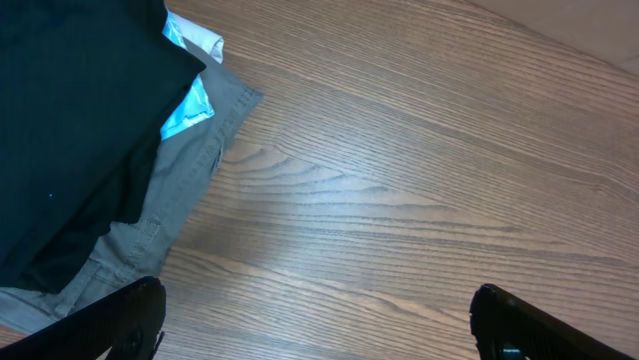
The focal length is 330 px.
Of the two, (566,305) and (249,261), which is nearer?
(249,261)

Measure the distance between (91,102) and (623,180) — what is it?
0.62 metres

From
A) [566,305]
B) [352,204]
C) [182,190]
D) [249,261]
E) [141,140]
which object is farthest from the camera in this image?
[566,305]

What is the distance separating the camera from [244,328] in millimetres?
342

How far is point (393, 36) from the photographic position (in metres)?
0.39

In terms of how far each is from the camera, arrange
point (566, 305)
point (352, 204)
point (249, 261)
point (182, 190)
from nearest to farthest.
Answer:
point (182, 190) → point (249, 261) → point (352, 204) → point (566, 305)

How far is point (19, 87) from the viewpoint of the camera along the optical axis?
199 mm

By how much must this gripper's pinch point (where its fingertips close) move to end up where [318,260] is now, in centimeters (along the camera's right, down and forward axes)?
(-0.2, 5.4, 26.5)

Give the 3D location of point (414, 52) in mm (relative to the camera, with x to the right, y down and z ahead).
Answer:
(113, -155, 391)

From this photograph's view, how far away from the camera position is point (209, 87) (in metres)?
0.29

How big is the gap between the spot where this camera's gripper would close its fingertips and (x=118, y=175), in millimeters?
209

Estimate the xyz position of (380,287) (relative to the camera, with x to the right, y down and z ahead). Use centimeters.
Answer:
(6.9, 12.3, 37.3)

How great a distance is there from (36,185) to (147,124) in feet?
0.25

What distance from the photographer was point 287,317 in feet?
1.15

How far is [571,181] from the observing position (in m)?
0.43

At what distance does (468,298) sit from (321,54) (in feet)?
1.12

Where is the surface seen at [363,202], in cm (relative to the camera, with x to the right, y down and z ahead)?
(4.9, 2.5, 37.2)

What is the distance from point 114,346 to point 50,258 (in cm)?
21.4

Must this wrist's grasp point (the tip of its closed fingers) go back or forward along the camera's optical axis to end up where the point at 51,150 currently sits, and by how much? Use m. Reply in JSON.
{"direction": "forward", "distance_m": 0.109}

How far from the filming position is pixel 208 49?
1.016 feet

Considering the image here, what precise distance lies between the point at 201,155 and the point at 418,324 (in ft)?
1.01

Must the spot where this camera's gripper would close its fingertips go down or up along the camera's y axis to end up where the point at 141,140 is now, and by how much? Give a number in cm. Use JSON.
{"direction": "up", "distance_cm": 6.3}

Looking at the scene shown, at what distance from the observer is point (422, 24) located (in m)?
0.39

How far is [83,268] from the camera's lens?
24.9 centimetres

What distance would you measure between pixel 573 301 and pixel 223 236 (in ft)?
1.50

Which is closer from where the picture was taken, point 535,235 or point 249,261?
point 249,261

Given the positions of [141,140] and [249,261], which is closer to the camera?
[141,140]
